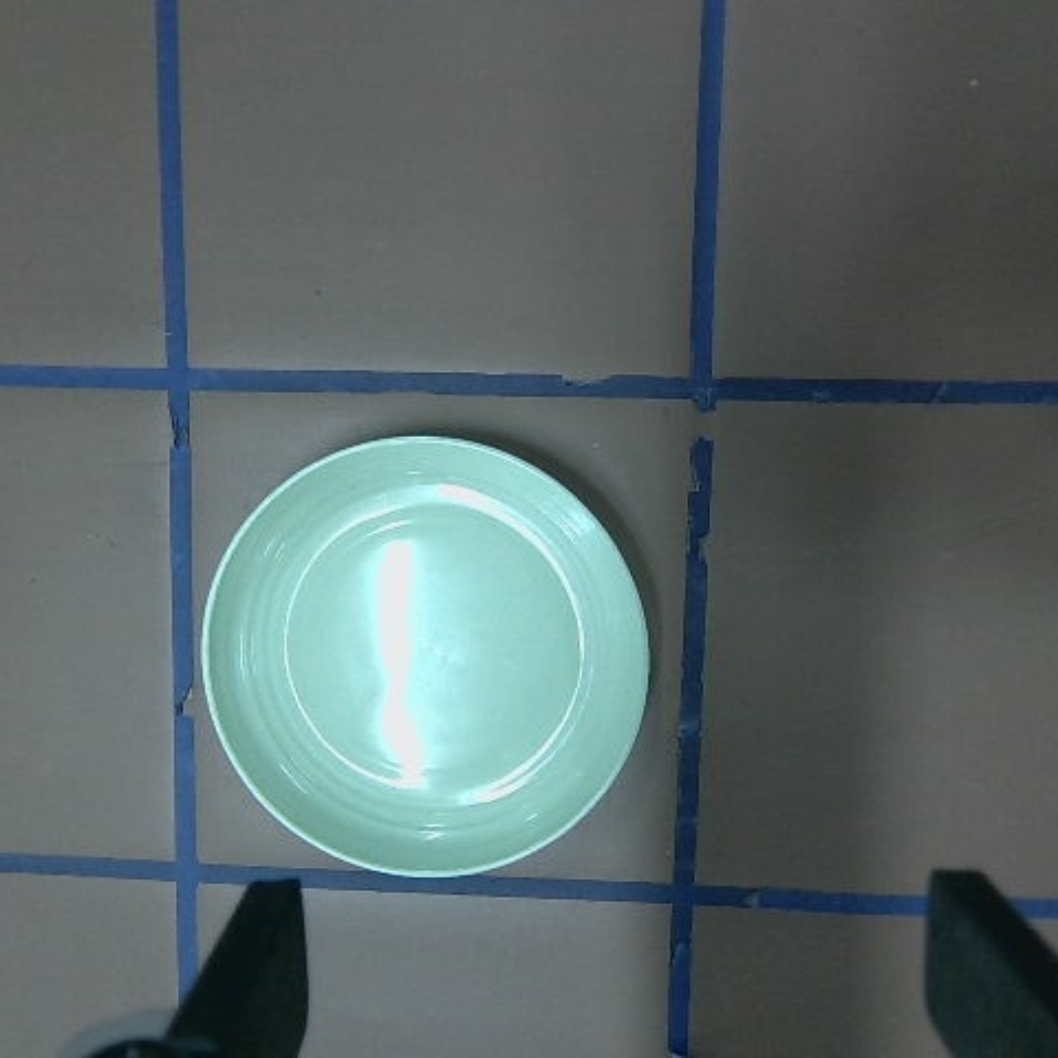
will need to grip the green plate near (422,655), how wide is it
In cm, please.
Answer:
Approx. 20.9 centimetres
